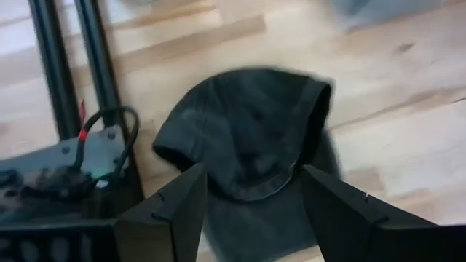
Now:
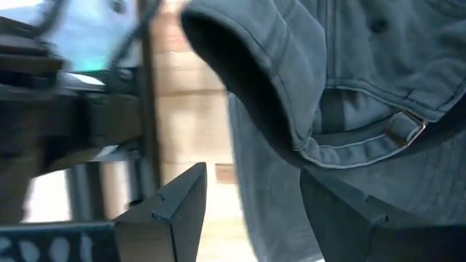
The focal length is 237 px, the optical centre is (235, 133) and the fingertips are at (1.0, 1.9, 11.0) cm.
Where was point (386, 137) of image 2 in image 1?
[282, 174]
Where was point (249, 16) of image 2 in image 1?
[182, 141]
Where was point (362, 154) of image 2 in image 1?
[271, 187]
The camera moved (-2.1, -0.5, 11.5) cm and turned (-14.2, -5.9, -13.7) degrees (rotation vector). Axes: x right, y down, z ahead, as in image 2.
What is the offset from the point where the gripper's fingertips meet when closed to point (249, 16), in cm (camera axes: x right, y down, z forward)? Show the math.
In image 1: (182, 141)
Lens distortion: small
With the camera's turn undone = (182, 141) rotated by (14.2, 5.9, 13.7) degrees = (213, 72)
Shift in y = 72 - 16 = 56 px
Pixels from centre = 72 - 133 = -61 px
Depth = (focal length * move down - pixels from centre * move ahead) / shift = (237 * (-0.5) - (-61) * 11.5) / 56 = (-118.5 - (-701.5)) / 56 = 583 / 56 = 10.4 cm
Right of the camera = (x - centre x) * depth / focal length = (249 - 235) * 10.4 / 237 = 0.6 cm
Down from the camera = (y - centre y) * depth / focal length = (16 - 133) * 10.4 / 237 = -5.1 cm
From the fingertips = (right, down, depth) - fingertips = (0.6, -5.1, 10.4) - (1.0, 1.9, 11.0) = (-0.4, -7.0, -0.6) cm
Would the fingertips close on that exact spot? no
